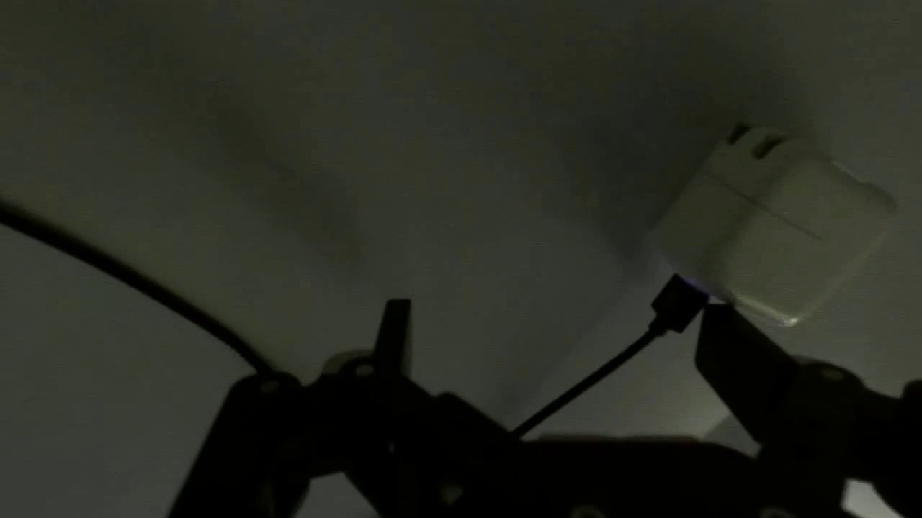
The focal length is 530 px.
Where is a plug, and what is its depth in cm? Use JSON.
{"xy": [784, 230], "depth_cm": 13.7}
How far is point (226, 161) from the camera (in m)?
0.145
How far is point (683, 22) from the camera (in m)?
0.142
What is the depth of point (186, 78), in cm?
13.4
